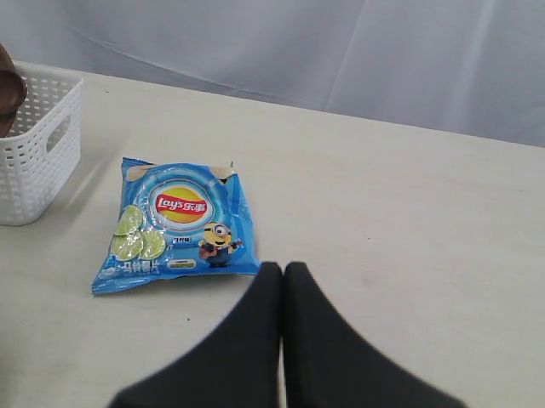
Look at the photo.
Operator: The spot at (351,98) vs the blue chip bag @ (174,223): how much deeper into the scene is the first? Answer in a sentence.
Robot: Behind the blue chip bag @ (174,223), at a greater camera distance, sits the spot at (351,98), by 0.503m.
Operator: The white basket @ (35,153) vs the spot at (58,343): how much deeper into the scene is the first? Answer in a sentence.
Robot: Behind the spot at (58,343), at a greater camera distance, sits the white basket @ (35,153), by 0.062m.
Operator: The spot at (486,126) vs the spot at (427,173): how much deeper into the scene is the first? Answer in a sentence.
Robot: Behind the spot at (427,173), at a greater camera distance, sits the spot at (486,126), by 0.291m.
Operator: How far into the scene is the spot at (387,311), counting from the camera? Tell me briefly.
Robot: Measured from the camera, the spot at (387,311) is 0.365m away.
